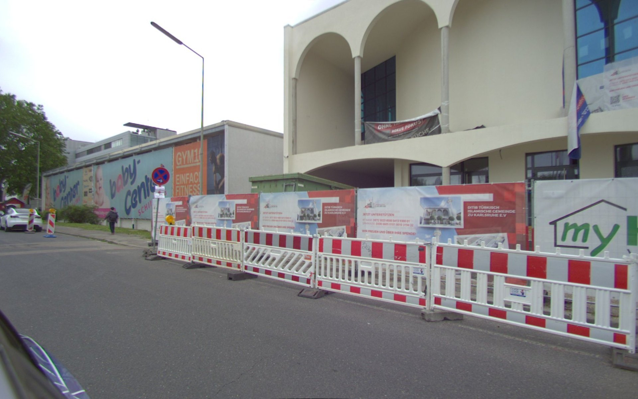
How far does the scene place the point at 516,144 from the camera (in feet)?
40.1

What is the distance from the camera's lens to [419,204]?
6729 millimetres

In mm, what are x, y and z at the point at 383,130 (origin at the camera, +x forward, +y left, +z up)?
(15443, -3262, 3072)

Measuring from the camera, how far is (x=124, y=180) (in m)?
33.6

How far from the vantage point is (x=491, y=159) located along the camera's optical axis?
15.4m

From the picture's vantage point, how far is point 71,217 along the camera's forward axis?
32.5m

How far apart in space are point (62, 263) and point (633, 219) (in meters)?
12.4

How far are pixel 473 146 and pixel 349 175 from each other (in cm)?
1133

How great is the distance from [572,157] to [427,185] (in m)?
9.38

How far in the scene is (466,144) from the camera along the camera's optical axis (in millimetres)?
12974

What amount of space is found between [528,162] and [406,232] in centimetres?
942

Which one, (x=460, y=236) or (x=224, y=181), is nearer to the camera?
(x=460, y=236)

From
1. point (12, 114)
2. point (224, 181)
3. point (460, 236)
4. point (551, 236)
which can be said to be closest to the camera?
point (551, 236)

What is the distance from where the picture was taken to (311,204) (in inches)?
340

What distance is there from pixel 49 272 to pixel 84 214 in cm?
2995

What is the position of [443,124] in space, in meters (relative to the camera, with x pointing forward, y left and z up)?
(13.56, -5.28, 2.93)

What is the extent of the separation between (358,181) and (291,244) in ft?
60.2

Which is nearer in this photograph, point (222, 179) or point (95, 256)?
point (95, 256)

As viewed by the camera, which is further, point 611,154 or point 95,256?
point 611,154

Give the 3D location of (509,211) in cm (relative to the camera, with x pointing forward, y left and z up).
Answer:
(565, -333, -22)

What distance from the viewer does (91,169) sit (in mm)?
39992

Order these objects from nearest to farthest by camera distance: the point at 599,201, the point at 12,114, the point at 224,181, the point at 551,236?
1. the point at 599,201
2. the point at 551,236
3. the point at 224,181
4. the point at 12,114

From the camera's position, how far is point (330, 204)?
27.0ft
